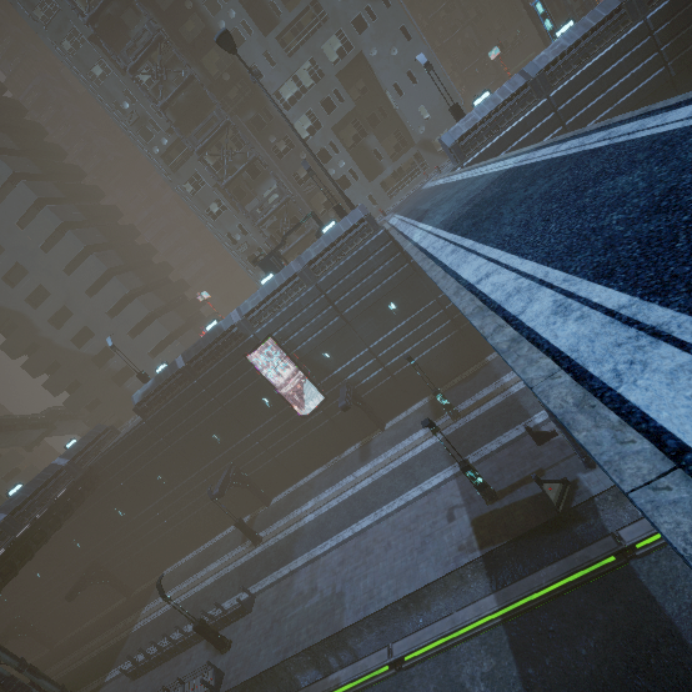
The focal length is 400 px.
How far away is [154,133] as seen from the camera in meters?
38.0

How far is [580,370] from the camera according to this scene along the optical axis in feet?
10.1

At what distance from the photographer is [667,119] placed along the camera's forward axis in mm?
6171

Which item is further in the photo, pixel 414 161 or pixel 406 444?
pixel 414 161

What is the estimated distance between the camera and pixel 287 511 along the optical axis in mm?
30819

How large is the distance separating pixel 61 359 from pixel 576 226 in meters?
54.5

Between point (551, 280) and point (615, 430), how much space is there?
8.41ft

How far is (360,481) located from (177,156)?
1349 inches

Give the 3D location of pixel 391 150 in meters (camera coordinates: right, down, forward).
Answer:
(4.80, -20.43, 41.80)

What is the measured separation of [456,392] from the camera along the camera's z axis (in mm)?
28130

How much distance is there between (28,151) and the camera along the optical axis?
4452cm

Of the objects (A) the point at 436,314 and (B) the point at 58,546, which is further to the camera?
(B) the point at 58,546

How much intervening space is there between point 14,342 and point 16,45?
52.8 metres

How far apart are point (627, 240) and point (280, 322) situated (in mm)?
25943

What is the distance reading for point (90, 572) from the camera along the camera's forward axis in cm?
3642

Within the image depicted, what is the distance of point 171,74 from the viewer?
35.0m

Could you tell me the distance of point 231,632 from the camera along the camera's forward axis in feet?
77.8

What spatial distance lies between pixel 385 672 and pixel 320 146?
128 feet

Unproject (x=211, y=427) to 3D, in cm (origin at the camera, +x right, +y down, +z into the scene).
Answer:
(-1080, 660, 3231)

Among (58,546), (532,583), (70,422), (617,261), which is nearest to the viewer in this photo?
(617,261)

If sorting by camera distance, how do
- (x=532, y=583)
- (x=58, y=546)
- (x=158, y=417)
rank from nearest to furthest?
(x=532, y=583), (x=158, y=417), (x=58, y=546)

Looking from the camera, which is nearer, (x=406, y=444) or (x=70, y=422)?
(x=406, y=444)

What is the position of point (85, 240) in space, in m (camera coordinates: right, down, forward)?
(-27.35, -11.10, 42.35)
